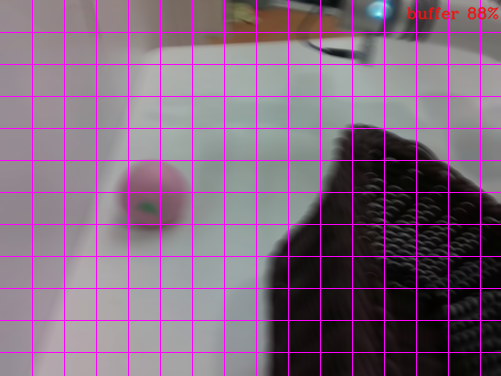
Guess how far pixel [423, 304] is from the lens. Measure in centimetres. 38.8
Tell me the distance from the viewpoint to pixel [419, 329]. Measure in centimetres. 37.4
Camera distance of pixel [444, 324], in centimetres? 37.2
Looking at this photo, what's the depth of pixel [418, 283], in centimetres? 39.2
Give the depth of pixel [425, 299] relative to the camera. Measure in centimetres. 38.9
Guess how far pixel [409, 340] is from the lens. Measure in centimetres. 36.5
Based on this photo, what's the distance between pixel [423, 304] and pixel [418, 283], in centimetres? 1.7
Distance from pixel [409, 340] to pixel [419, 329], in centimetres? 1.5
